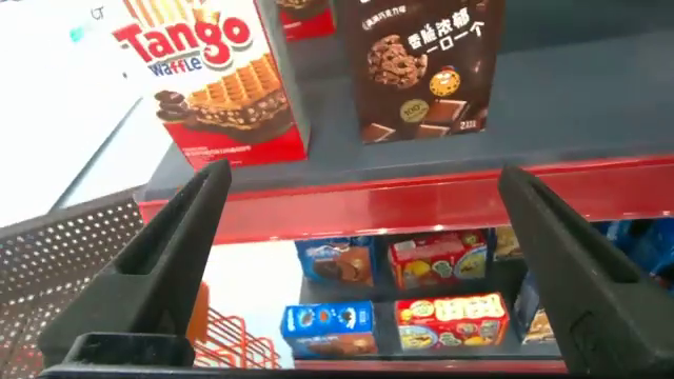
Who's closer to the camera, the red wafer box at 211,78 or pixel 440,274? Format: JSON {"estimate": "red wafer box at 211,78"}
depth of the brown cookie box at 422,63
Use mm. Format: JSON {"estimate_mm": 209}
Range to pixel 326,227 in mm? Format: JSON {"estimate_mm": 252}
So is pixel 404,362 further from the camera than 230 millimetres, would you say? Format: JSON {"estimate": true}
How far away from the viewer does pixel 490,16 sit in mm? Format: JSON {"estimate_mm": 188}
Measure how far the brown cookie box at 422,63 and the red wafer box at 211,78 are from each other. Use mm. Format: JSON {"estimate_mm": 132}
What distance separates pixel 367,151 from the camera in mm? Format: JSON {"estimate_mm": 253}
